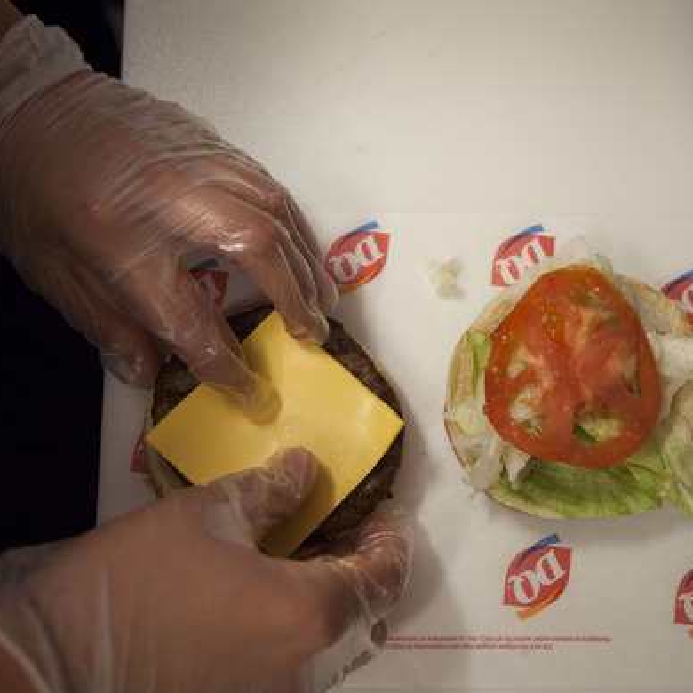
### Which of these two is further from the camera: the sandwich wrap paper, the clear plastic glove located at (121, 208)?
the sandwich wrap paper

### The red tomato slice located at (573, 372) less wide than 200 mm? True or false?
true

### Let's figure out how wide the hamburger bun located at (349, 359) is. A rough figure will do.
113 mm

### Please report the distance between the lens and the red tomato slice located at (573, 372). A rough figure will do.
320 mm

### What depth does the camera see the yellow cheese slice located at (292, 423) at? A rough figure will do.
340 mm

